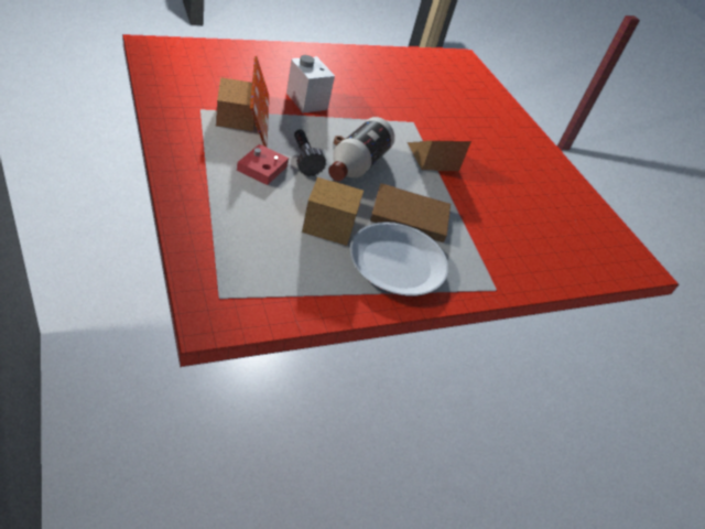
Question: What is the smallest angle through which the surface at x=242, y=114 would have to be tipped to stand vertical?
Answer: about 0 deg

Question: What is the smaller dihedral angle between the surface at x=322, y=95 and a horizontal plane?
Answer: about 90 deg

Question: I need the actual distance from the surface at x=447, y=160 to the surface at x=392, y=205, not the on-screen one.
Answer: about 182mm

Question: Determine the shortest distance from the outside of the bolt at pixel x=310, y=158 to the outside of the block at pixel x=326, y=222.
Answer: about 80mm

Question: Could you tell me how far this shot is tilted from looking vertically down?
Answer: about 46 deg

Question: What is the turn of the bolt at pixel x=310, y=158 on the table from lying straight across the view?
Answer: about 72 deg

